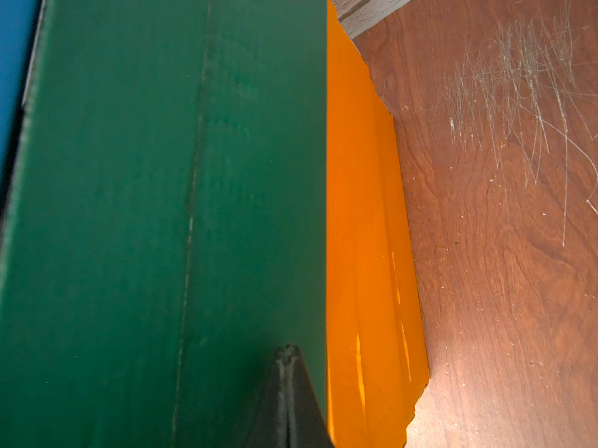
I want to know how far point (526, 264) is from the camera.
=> ~0.267 metres
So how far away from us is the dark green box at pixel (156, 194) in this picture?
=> ~0.072 metres
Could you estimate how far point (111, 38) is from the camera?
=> ~0.066 metres
